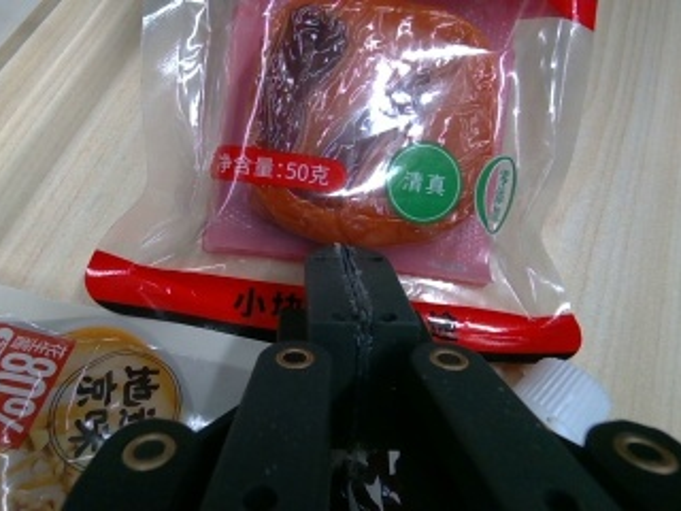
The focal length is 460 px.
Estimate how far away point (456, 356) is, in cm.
6.9
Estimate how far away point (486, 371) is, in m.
0.066
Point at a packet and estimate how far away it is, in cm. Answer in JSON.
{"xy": [362, 122], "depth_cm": 9.8}
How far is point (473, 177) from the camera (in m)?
0.102
